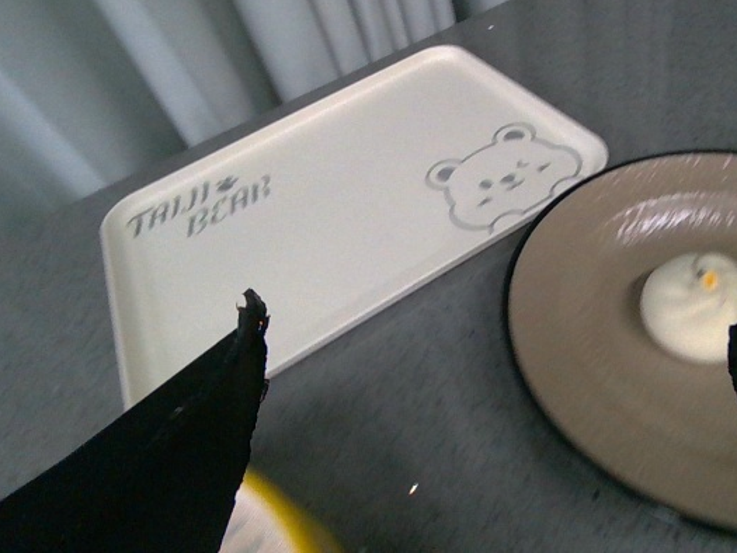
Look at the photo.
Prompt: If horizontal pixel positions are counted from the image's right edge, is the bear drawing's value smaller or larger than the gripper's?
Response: smaller

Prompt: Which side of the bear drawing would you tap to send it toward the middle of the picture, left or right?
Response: right

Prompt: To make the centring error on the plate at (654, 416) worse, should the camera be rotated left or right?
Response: left

